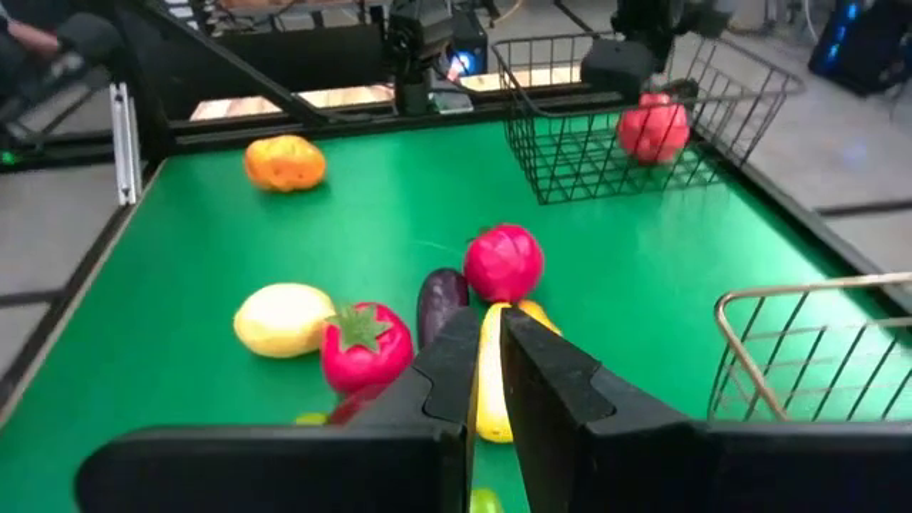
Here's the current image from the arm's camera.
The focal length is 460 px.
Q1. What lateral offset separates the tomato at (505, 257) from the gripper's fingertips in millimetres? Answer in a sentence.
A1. My estimate is 29 mm to the right.

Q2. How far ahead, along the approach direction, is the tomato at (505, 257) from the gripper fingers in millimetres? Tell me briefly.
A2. Around 256 mm forward.

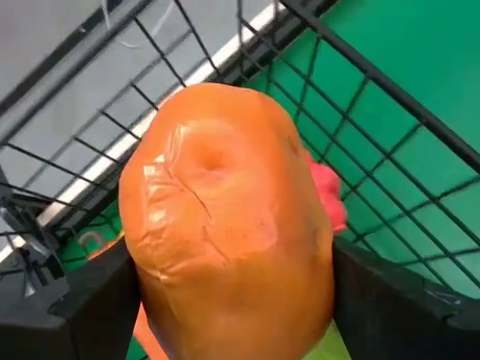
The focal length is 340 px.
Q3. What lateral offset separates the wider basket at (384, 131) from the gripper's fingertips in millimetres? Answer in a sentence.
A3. My estimate is 126 mm to the right.

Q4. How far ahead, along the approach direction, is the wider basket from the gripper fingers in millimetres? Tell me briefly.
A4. Around 155 mm forward.

